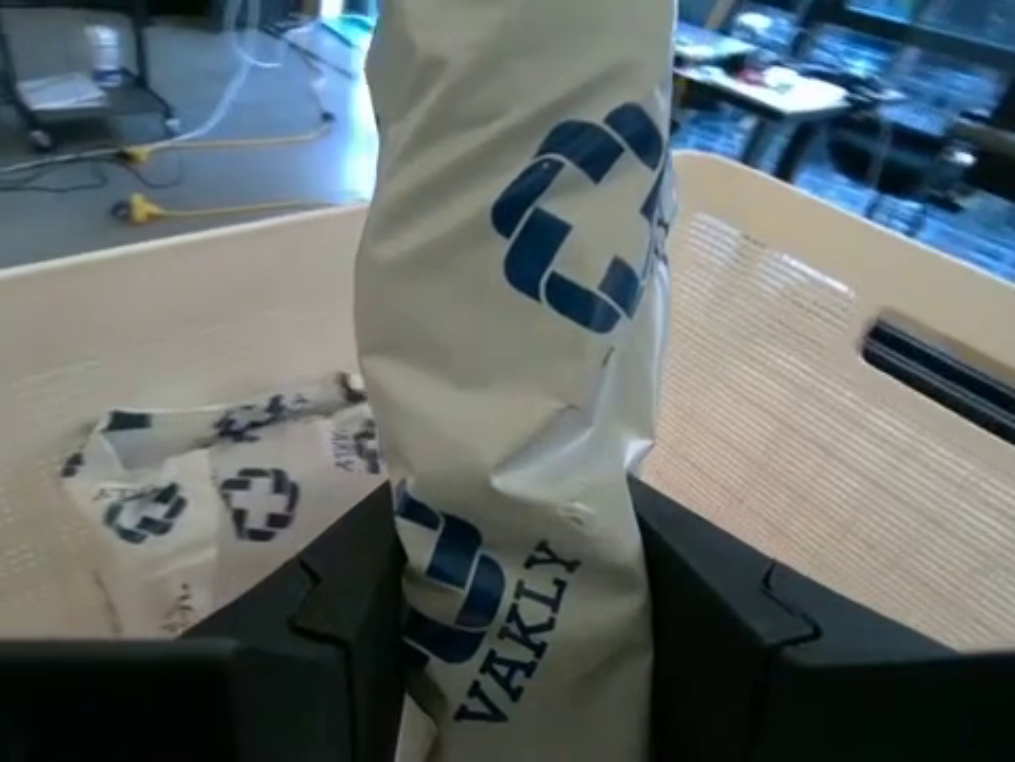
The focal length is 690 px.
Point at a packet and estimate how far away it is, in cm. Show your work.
Location: (514, 318)
Endpoints: (363, 379), (657, 382)
Apparent size = √((657 − 363)² + (382 − 379)²) = 294 px
True size ≈ 3.7 cm
Depth = focal length × true size / apparent size = 690 × 3.7 / 294 = 8.7 cm
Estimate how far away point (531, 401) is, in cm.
8.1
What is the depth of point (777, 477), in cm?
32.8
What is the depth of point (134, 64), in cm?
255.2
